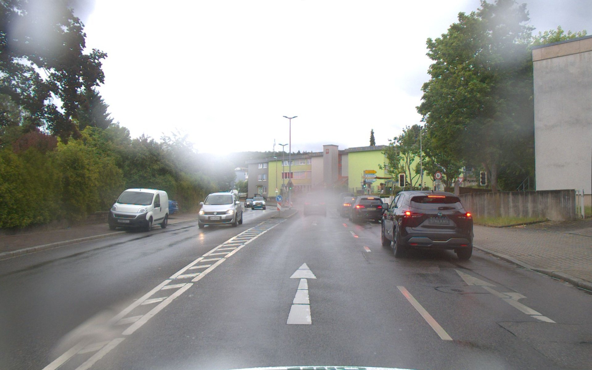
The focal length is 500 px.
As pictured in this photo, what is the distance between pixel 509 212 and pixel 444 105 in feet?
35.5

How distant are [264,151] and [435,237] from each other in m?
21.9

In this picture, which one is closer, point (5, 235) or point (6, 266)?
point (6, 266)

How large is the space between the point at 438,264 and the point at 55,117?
585 inches

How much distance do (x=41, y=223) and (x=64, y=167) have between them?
3775 mm

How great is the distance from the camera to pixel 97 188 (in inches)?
917

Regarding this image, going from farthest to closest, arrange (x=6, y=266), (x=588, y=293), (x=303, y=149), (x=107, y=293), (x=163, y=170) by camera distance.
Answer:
(x=163, y=170)
(x=303, y=149)
(x=6, y=266)
(x=588, y=293)
(x=107, y=293)

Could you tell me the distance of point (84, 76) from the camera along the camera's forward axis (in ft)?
60.1

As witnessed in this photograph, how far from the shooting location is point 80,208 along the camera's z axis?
21.1 meters

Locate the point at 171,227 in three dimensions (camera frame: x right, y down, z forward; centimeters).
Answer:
(-636, 211, 2454)

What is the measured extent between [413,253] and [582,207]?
48.6ft

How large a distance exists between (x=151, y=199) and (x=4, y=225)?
7.04 meters

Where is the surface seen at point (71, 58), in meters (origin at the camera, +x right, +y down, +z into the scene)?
(-8.56, -4.39, 18.61)

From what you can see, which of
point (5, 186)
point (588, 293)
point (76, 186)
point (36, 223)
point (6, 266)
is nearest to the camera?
point (588, 293)

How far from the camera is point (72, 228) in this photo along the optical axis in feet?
67.7

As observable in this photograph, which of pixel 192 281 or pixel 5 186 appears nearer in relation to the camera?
pixel 192 281

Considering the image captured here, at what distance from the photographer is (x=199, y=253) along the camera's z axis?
11.9 m

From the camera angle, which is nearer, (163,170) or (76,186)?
(76,186)

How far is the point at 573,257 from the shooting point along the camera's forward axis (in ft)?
38.0

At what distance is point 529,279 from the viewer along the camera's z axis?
929 centimetres

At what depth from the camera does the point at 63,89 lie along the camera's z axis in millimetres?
18065

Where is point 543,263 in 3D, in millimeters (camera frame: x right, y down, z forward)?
(5399, 1730, 11074)

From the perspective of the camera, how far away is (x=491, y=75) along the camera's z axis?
30.3 metres
